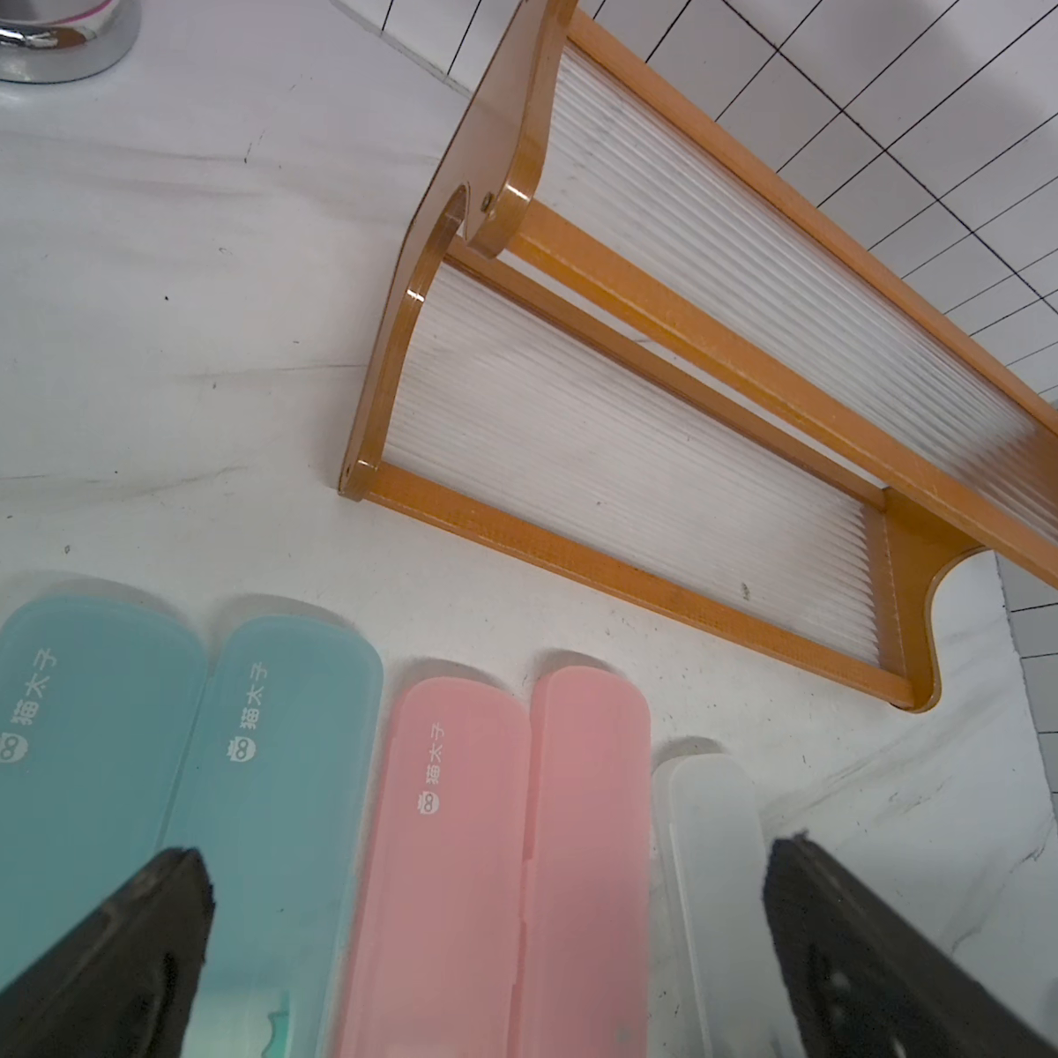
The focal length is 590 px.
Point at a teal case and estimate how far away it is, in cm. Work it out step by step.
Location: (267, 809)
Edge pixels: (167, 828), (355, 851)
Span in pixels = √((355 - 167)² + (851 - 828)²) = 189 px
True span ≈ 7.5 cm
Depth = focal length × true span / span in pixels = 590 × 7.5 / 189 = 23.4 cm
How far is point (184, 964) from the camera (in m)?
0.09
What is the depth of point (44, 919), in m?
0.20
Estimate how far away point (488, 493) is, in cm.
35.4
